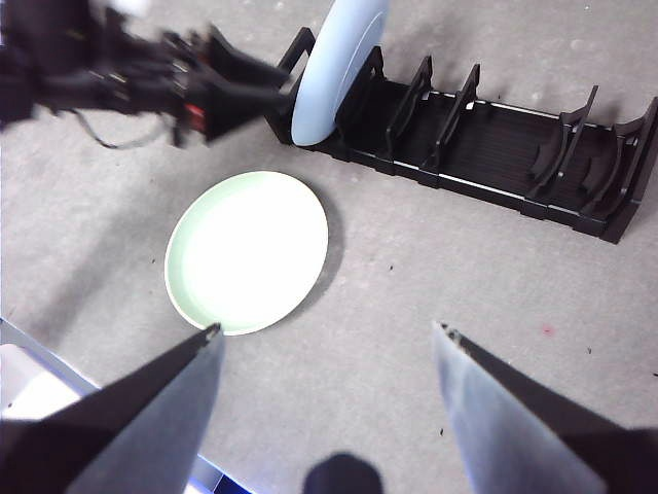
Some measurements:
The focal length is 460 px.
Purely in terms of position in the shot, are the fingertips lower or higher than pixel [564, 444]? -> higher
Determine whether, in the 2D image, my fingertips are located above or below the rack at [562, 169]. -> below
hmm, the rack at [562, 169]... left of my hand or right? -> right
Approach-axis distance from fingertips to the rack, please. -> 11.8 inches
